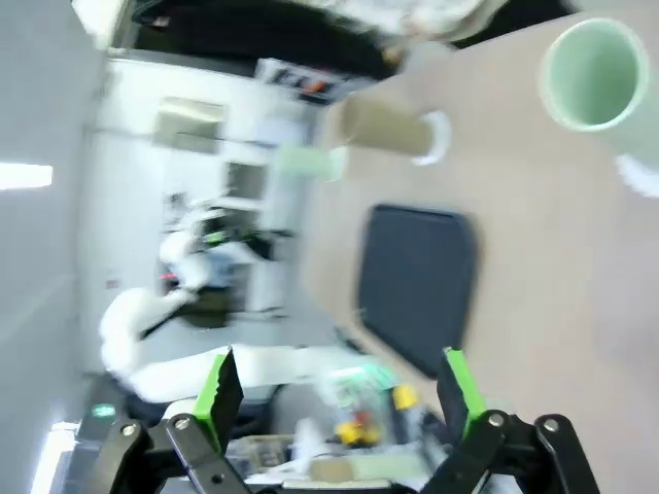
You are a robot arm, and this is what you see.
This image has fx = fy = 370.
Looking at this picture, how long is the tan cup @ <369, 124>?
15.5cm.

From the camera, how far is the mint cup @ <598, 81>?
22.9cm.

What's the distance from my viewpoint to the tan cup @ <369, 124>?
53.0cm.

